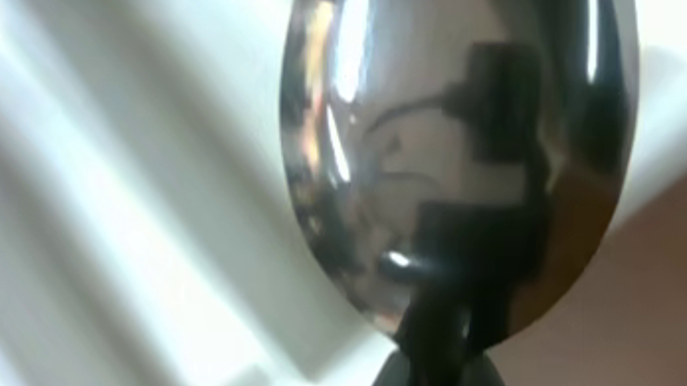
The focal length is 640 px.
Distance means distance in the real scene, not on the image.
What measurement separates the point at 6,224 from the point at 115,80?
99 millimetres

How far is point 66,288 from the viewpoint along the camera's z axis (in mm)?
350

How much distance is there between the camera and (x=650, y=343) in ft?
0.88

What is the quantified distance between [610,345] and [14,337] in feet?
0.97

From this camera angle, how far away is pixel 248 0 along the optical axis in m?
0.31

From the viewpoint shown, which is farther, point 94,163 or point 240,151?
point 94,163

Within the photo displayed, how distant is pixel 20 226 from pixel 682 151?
326 mm

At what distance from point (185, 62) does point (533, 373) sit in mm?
220

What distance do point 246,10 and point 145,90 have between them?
2.47 inches

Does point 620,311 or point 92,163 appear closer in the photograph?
point 620,311

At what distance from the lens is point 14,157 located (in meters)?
0.36

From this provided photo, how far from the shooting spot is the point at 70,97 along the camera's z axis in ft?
1.09

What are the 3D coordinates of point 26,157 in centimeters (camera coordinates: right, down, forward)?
(-16.0, -1.9, 35.4)

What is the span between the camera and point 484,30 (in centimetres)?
8.4

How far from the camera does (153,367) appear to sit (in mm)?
339

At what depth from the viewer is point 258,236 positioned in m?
0.31

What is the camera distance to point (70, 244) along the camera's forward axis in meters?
0.35

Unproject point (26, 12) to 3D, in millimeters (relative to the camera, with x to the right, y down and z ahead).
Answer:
(-155, -90, 337)

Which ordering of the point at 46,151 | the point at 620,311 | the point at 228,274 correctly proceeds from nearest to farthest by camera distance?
1. the point at 620,311
2. the point at 228,274
3. the point at 46,151

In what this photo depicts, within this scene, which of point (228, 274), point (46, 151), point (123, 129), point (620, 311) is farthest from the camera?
point (46, 151)

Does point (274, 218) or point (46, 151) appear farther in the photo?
point (46, 151)

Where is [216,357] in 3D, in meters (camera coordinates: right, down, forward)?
(-0.059, 0.079, 0.328)

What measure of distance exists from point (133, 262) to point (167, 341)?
42mm
